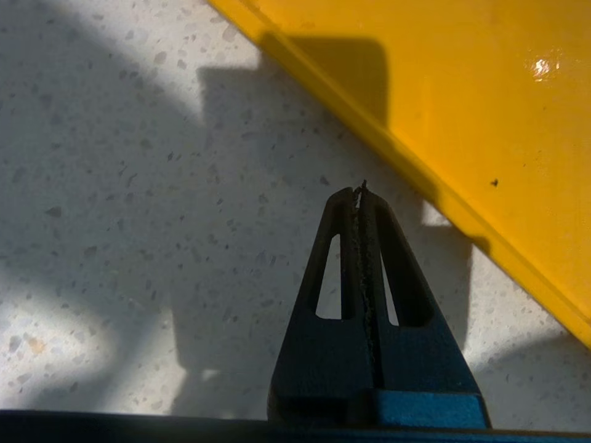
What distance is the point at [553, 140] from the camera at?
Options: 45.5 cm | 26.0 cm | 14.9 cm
14.9 cm
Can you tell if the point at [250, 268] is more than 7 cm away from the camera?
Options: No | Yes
Yes
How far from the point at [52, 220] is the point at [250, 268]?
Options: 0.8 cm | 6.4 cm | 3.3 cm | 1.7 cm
6.4 cm
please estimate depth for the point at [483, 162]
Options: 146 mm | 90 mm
146 mm
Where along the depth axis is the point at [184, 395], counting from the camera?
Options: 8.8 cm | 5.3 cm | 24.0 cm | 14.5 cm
14.5 cm
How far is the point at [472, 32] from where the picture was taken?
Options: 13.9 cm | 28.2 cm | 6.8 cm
13.9 cm
